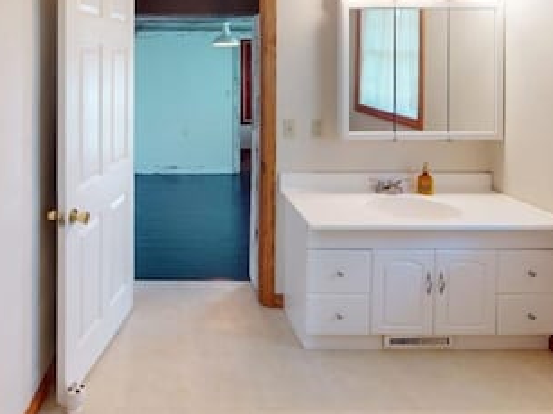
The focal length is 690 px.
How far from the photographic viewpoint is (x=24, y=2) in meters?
2.28

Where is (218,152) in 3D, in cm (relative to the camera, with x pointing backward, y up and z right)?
(-1038, 84, -89)

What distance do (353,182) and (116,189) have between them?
1404mm

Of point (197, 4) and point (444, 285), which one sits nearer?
point (444, 285)

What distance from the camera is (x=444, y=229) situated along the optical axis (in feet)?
10.5

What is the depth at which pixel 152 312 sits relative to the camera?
12.4 feet

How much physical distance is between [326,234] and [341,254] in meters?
0.11

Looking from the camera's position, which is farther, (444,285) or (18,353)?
(444,285)

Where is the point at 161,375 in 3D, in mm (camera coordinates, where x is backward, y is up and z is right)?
(-2941, -721, -498)

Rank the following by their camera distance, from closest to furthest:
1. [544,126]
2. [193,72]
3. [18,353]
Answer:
[18,353]
[544,126]
[193,72]

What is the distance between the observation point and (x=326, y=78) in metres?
3.87

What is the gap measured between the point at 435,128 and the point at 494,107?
0.33 m

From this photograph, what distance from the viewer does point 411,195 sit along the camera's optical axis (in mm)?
3877

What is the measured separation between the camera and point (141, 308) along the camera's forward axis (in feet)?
12.6

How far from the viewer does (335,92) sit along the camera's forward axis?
3.88m

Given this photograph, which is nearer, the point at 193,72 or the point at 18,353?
the point at 18,353

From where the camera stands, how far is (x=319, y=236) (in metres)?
3.25

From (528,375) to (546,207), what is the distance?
81cm

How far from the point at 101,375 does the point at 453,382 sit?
58.3 inches

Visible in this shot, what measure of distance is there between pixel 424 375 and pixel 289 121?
1.52 meters

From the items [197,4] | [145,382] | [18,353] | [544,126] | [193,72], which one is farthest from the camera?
[193,72]

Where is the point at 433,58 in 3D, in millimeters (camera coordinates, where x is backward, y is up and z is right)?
(-3898, 822, 849)

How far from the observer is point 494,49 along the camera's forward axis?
3908mm
